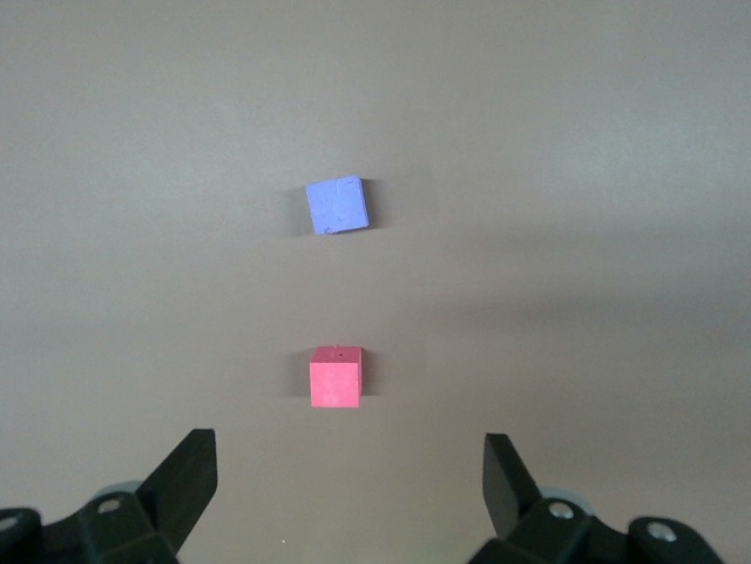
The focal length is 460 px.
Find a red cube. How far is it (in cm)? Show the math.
Position in the image: (337, 377)
Edge pixels: (335, 347), (335, 407)
Size in the image = 407 - 347 = 60 px
Actual size ≈ 7.7 cm
Distance from the camera = focal length · actual size / size in the image = 460 · 7.7 / 60 = 59.0 cm
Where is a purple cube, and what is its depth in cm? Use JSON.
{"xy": [339, 206], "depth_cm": 52.3}
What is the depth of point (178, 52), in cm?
55.1
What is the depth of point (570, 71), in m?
0.55
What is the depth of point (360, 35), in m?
0.54
